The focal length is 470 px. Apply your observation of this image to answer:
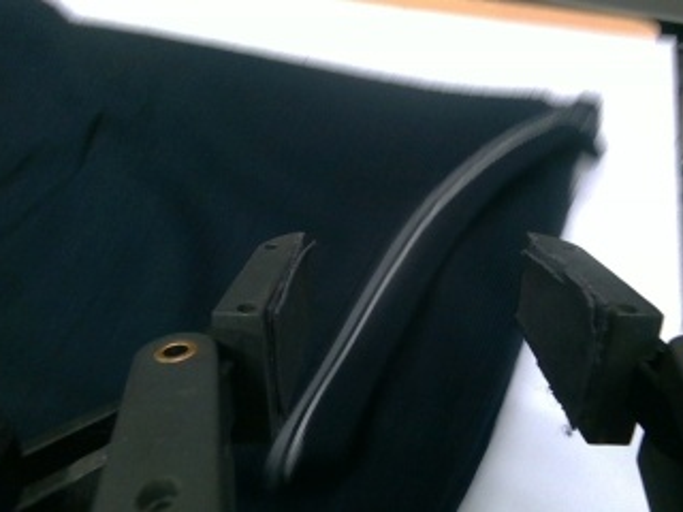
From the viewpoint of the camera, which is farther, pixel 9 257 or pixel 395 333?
pixel 9 257

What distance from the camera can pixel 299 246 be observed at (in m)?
0.099

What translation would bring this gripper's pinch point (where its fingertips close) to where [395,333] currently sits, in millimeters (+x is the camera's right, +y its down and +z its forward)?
(4, 23, 65)

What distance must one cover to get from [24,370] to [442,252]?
0.559 ft

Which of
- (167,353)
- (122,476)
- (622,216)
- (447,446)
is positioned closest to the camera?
(122,476)

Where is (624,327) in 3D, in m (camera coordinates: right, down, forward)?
(0.044, 0.011, 0.069)

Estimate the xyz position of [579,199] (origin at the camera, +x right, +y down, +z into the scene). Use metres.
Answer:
(0.120, -0.028, 0.224)

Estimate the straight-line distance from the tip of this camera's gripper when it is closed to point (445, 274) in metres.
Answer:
0.089

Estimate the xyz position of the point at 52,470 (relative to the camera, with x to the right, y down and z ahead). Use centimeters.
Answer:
(-3.9, 2.9, 6.7)

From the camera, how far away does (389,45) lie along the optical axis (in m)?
0.338

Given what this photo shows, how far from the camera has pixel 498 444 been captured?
15.3 cm

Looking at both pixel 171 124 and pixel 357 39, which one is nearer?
pixel 171 124

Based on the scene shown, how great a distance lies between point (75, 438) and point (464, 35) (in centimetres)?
36.0

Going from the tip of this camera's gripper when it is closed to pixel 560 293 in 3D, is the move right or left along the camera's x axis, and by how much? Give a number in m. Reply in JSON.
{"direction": "right", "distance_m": 0.023}

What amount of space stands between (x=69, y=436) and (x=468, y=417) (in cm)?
12.7

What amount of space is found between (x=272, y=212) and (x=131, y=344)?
86 mm

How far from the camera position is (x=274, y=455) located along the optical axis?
14.7 centimetres

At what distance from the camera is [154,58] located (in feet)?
1.101

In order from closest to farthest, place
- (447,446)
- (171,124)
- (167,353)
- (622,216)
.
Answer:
(167,353) < (447,446) < (622,216) < (171,124)

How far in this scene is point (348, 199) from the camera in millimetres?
235

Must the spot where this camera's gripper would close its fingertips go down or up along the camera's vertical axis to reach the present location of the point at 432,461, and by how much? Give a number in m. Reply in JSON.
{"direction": "down", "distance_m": 0.062}

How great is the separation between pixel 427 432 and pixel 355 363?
0.034 metres

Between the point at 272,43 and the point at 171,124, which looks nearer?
the point at 171,124

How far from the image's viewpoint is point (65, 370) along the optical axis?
0.184 m

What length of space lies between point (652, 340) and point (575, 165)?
192mm

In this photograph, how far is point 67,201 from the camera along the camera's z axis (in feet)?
0.799

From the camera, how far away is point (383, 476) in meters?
0.152
